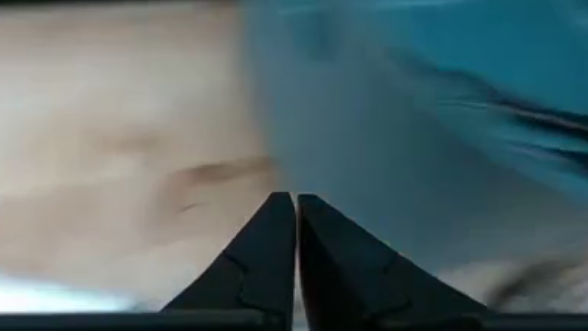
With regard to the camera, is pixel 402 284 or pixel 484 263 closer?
pixel 402 284

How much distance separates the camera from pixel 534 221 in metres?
0.233

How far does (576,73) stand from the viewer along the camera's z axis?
0.285 metres

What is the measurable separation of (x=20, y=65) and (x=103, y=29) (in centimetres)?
4.1

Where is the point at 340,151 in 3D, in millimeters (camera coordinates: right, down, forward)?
(20, -6, 216)

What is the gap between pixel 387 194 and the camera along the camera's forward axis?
0.215 meters

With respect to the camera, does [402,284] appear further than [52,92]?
No

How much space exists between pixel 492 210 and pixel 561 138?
6.6 centimetres

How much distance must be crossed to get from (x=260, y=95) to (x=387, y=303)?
0.169m

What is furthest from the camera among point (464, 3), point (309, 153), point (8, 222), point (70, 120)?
point (464, 3)

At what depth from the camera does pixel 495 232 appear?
22.4 centimetres

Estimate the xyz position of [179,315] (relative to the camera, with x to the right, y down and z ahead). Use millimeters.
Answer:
(-9, 11, 37)

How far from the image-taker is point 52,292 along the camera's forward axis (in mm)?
161

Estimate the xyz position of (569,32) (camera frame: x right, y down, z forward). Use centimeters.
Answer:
(16.2, -7.9, 29.9)

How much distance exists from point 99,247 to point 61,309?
24mm

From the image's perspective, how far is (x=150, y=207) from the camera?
0.185 m

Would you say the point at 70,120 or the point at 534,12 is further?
the point at 534,12

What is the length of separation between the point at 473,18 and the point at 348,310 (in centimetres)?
25.4

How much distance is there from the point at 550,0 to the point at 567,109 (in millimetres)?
78

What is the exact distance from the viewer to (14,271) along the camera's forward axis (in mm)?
161

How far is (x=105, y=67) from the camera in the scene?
20.8 centimetres

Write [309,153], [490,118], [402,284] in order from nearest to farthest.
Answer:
[402,284], [309,153], [490,118]

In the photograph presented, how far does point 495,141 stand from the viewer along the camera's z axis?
247 millimetres
